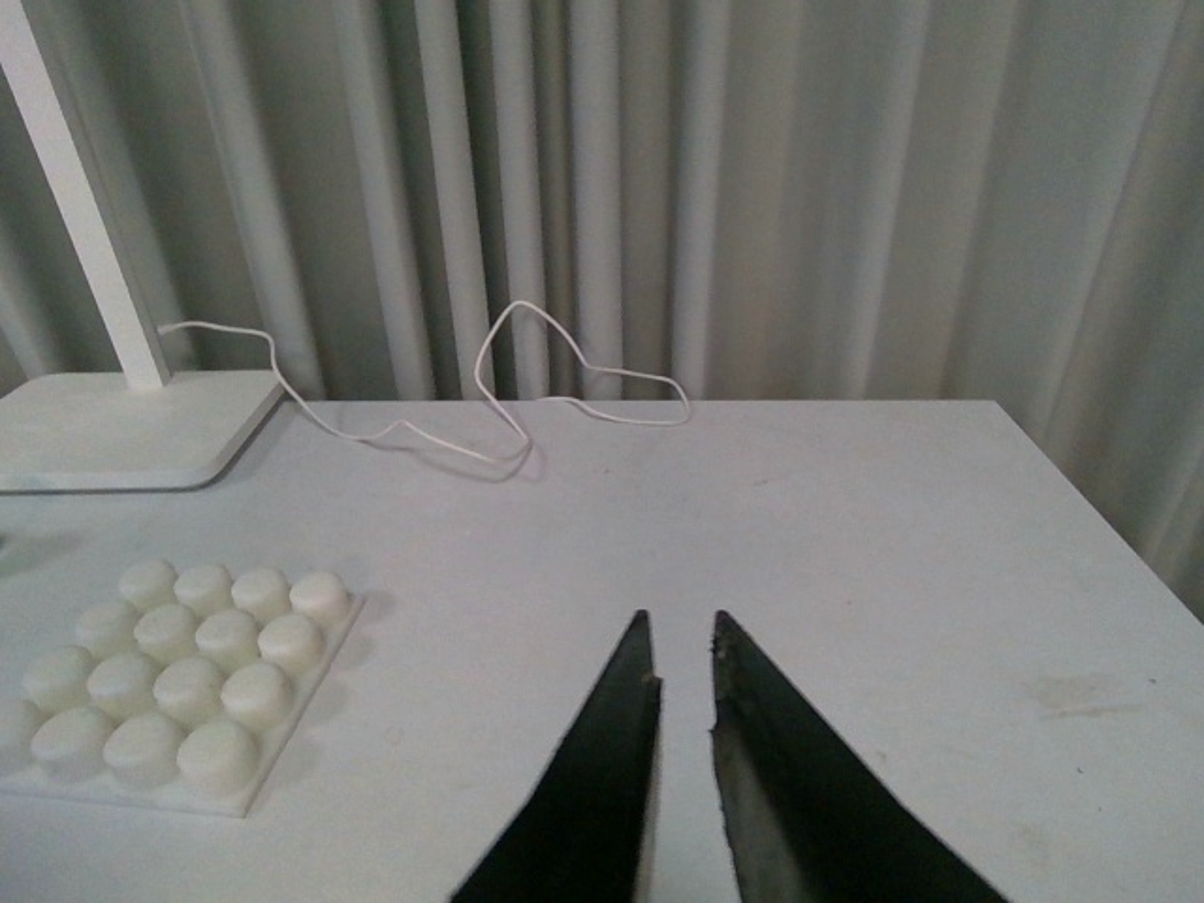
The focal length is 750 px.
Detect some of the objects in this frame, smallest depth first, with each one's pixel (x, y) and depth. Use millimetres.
white egg tray: [181, 693], 317 mm
white lamp: [145, 426], 543 mm
gray curtain: [999, 200], 566 mm

